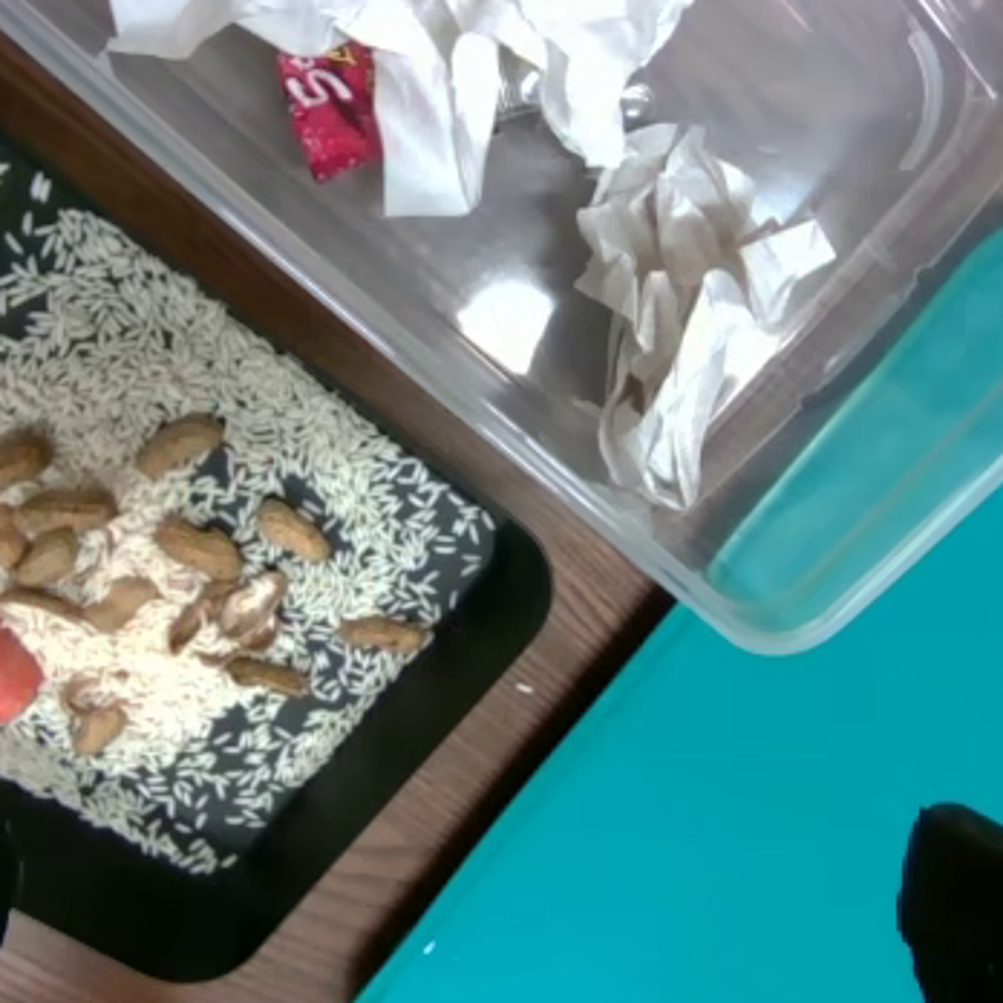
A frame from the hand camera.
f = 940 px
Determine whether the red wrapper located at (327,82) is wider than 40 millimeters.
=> nope
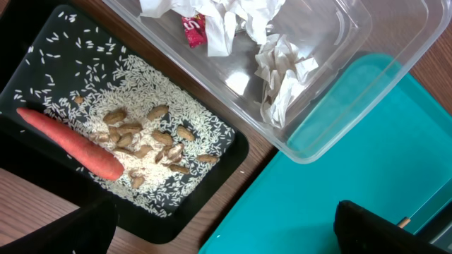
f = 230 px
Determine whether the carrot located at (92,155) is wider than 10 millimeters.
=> yep
